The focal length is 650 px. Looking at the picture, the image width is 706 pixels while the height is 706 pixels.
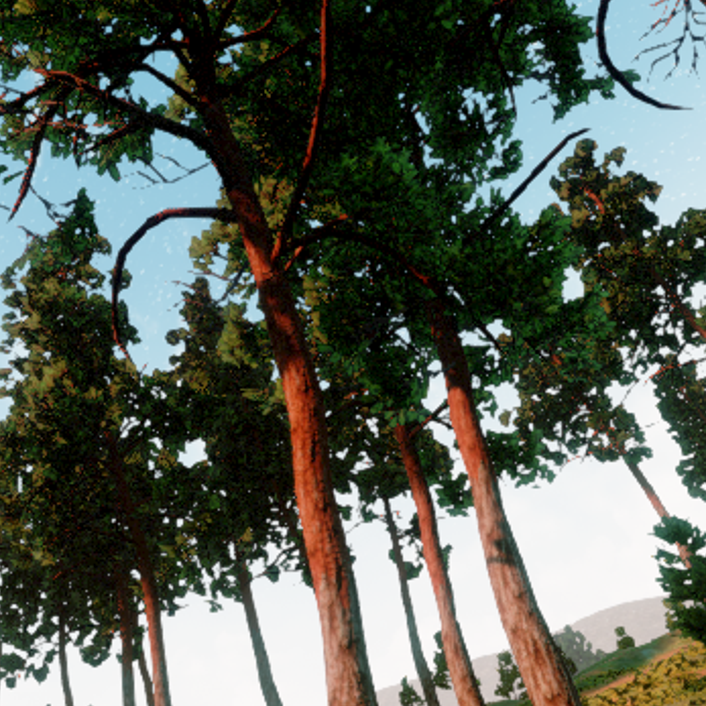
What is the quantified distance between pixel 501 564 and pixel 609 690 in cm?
2019

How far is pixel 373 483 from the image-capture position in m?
39.1

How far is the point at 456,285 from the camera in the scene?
9.06 meters

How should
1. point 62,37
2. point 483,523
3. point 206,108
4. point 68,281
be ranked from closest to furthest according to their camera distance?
point 62,37 → point 206,108 → point 483,523 → point 68,281

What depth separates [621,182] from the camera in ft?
142

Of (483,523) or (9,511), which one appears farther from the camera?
(9,511)

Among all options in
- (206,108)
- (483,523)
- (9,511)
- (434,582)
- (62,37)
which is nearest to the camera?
(62,37)

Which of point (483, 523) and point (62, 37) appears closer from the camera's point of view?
point (62, 37)

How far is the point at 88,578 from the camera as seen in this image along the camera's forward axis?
128 feet

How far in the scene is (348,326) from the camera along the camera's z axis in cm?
944

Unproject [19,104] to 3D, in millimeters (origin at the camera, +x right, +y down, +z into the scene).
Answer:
(-4620, -3348, 9151)

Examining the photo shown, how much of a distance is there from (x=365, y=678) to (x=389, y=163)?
596 centimetres

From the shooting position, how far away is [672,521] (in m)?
21.8

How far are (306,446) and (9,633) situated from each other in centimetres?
4232

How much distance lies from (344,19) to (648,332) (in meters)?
35.9

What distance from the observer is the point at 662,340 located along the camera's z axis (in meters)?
41.8

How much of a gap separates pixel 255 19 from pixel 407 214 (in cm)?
1181

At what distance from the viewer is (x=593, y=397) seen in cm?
5295

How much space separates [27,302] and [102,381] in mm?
5325

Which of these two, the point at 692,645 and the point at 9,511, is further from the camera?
the point at 692,645

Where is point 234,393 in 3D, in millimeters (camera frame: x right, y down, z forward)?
(-7199, 2693, 38860)

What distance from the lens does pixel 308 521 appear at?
6787 mm

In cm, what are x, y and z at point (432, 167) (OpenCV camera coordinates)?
(234, -546, 2049)
